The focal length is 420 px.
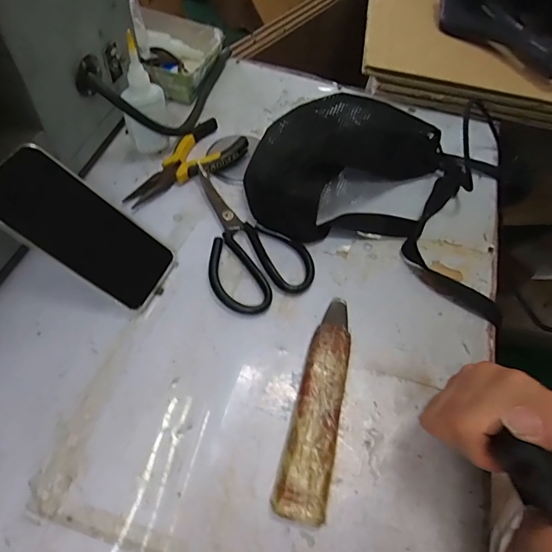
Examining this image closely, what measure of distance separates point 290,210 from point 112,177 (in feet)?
0.697

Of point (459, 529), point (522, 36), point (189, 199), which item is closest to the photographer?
point (459, 529)

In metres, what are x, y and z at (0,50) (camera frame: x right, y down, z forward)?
(-0.215, -0.176, 0.329)

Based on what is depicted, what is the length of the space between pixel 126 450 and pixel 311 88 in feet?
1.661

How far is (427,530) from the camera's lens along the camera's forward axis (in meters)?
0.322

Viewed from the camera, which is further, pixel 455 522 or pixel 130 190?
pixel 130 190

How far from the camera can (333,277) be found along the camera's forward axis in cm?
43.7

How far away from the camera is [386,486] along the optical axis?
33.6 cm

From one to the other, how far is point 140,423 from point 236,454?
0.275 feet

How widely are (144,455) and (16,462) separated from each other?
0.096m

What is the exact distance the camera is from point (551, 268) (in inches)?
42.53

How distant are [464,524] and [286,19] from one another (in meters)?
0.991

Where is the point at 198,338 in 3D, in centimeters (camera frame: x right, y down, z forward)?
(-7.2, 5.8, 39.1)

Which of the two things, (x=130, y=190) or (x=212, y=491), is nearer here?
(x=212, y=491)

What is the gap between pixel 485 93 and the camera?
1.804ft

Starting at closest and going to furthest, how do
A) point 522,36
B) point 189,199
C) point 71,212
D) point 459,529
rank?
point 459,529 → point 71,212 → point 189,199 → point 522,36

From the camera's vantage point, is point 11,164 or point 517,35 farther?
point 517,35

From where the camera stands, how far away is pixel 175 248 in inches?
17.42

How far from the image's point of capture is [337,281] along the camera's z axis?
435 mm

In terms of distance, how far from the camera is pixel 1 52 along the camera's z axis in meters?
0.329

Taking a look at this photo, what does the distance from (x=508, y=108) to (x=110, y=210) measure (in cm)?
52.1

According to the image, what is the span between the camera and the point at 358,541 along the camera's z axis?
1.035 ft

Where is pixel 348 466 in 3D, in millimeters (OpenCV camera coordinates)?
(59, 154, 341)
